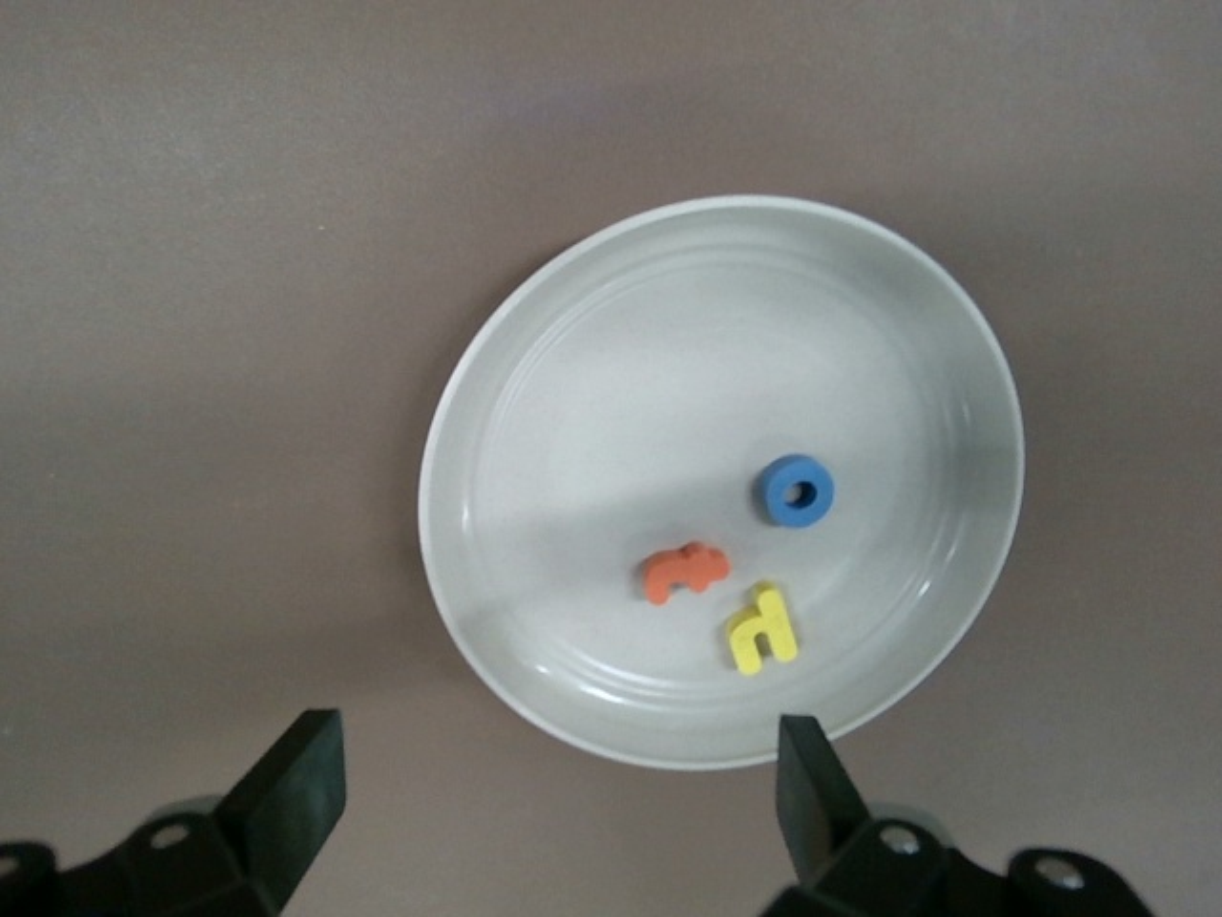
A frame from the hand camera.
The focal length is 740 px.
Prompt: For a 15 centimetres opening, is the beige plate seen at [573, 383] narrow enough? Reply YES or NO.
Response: NO

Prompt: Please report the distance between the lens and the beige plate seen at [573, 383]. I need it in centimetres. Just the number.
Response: 23.9

